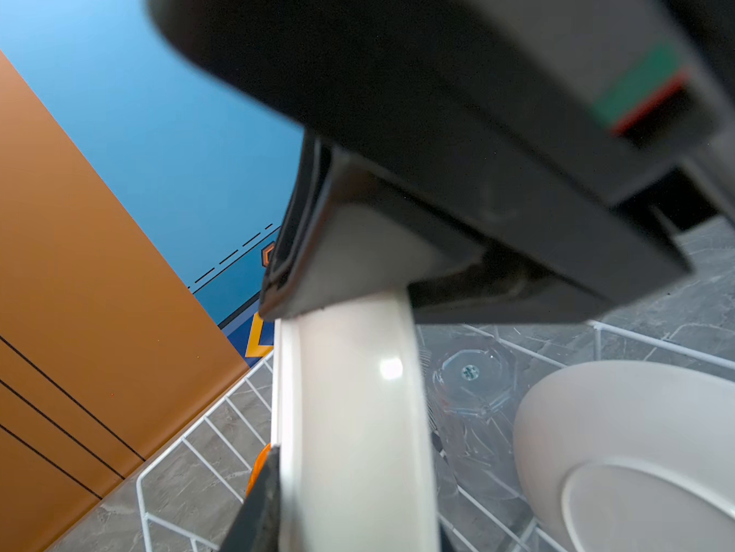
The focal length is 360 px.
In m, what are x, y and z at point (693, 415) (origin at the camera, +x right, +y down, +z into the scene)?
(0.134, 0.054, 0.165)

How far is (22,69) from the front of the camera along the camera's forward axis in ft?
1.225

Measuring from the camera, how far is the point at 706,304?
37.3 cm

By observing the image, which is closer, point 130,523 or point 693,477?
point 693,477

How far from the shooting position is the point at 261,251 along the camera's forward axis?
0.587m

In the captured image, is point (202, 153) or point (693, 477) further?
point (202, 153)

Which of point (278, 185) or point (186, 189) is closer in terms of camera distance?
point (186, 189)

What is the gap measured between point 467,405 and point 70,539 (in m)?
0.563

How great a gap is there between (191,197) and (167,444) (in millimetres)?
355

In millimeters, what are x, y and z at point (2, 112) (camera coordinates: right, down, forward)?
(-410, -171, 372)

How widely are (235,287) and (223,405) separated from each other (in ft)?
0.554

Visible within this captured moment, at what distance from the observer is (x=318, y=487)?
2.52 inches

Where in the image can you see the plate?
[358, 427]

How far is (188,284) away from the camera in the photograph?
53.1 cm

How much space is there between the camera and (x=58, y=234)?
426mm

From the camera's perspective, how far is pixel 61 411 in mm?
472

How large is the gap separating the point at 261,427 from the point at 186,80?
0.447m

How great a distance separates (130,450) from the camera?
1.760 ft
